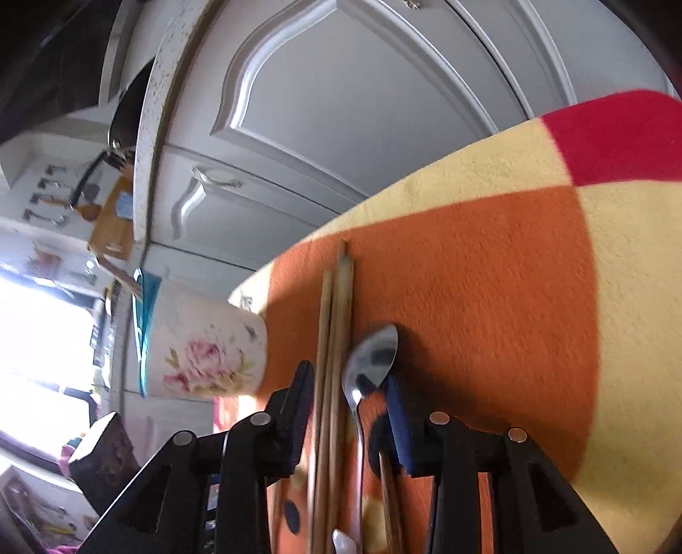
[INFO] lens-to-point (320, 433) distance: 14cm
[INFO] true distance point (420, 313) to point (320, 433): 9cm
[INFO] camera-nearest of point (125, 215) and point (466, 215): Point (466, 215)
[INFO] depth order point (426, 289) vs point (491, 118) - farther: Point (491, 118)
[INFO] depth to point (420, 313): 12cm
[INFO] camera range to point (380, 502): 10cm
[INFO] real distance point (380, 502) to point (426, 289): 11cm
